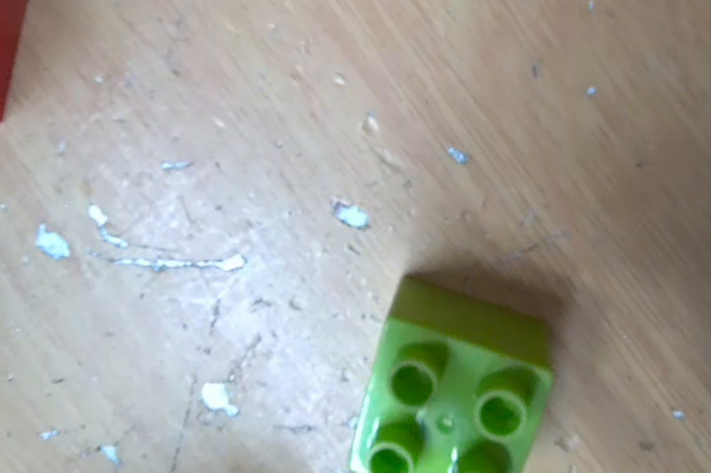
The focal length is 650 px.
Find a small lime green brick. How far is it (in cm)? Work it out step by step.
Pixel: (449, 400)
Endpoints: (372, 374), (538, 429)
Size in pixels = √((538 − 372)² + (429 − 374)²) = 175 px
Physical size ≈ 3.1 cm
Depth = focal length × physical size / size in pixels = 650 × 3.1 / 175 = 11.5 cm
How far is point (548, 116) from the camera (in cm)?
12.3
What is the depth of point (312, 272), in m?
0.137
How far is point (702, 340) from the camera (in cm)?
12.8
